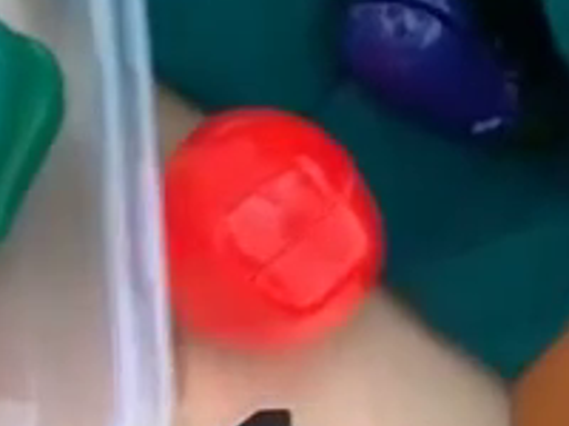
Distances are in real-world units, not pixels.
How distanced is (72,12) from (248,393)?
0.401 ft

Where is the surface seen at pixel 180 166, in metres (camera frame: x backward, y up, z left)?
(-0.211, 0.010, 0.022)

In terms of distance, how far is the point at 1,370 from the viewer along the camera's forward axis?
0.228 metres

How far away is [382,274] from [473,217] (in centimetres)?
2.8

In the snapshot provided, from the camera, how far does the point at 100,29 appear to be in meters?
0.203

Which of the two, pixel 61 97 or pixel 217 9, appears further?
pixel 217 9

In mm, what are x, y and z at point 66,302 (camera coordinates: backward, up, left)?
(-239, -23, 54)

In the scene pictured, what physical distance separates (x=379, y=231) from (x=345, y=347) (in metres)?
0.042

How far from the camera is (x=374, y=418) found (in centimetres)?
24.0

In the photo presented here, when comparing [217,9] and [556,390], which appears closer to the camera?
[556,390]

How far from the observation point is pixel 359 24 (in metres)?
0.245

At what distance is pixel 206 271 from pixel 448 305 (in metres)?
0.067

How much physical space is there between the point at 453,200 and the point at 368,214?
3.1 cm

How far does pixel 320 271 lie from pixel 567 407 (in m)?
0.074

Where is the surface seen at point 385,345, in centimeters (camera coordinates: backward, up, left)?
(-25.1, -3.6, -2.8)

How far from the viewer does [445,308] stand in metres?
0.235

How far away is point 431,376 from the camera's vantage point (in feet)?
0.816

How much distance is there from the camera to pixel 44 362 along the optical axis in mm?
231

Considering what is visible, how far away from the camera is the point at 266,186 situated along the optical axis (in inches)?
8.09

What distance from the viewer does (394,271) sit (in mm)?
239
